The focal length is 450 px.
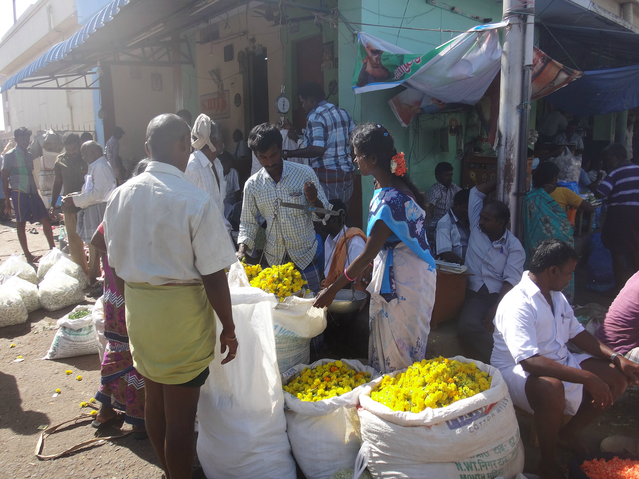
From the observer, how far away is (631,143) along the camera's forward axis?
35.0 feet

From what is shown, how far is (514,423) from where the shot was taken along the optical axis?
2.46 m

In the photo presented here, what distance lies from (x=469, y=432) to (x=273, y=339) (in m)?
1.18

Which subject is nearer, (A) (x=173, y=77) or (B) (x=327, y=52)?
(B) (x=327, y=52)

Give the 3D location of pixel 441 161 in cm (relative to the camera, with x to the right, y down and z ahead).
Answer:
(184, -119, 687)

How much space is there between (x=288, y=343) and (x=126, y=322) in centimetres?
120

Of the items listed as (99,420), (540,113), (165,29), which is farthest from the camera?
(540,113)

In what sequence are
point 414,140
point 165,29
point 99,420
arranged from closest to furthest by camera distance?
point 99,420
point 414,140
point 165,29

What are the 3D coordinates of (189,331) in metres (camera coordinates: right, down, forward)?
(-0.62, 0.44, 2.16)

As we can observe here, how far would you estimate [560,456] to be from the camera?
9.29 ft

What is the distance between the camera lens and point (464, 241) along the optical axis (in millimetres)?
4750

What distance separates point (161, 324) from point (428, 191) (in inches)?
207

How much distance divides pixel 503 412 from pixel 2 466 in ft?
10.2

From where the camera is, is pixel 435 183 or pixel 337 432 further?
pixel 435 183

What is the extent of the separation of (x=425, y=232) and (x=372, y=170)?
2.02 feet

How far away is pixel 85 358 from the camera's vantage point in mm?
4465

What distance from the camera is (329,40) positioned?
21.5ft

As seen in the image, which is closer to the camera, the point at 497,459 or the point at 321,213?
the point at 497,459

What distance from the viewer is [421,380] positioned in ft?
8.17

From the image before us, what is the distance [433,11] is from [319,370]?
5506 mm

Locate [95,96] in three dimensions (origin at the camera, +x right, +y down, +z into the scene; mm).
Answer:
(-5802, -3713, 11742)

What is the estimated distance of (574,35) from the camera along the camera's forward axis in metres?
8.38

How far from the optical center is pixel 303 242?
3879 mm
